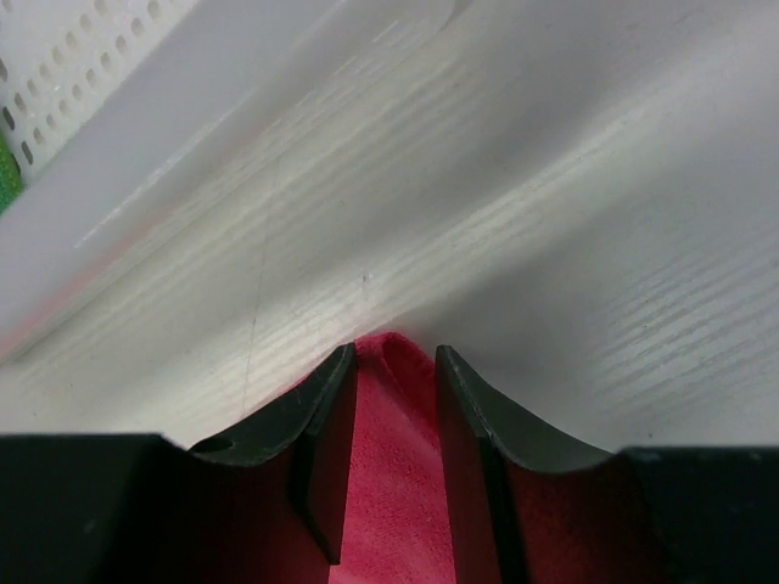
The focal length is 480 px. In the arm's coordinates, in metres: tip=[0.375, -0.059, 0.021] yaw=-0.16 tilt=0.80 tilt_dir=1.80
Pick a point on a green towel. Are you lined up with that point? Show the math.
Green towel: at (9, 177)
Where the gripper would land if lowered vertically: (401, 352)
Gap right in the image ≈ -0.162 m
Gap up in the image ≈ 0.060 m
Image right, in the arm's axes = (cos(yaw), sin(yaw)) = (cos(-0.16), sin(-0.16)) = (0.987, -0.159)
Image up, in the arm's axes = (-sin(yaw), cos(yaw)) = (0.159, 0.987)
Move = gap right * image right + gap up * image up = -0.162 * (0.987, -0.159) + 0.060 * (0.159, 0.987) = (-0.150, 0.085) m
Target = tip + move = (0.375, -0.059) + (-0.150, 0.085) = (0.225, 0.026) m
Length of the move = sqrt((-0.150)^2 + 0.085^2) = 0.172 m
Lined up (within 0.02 m)? 0.172 >= 0.02, so no
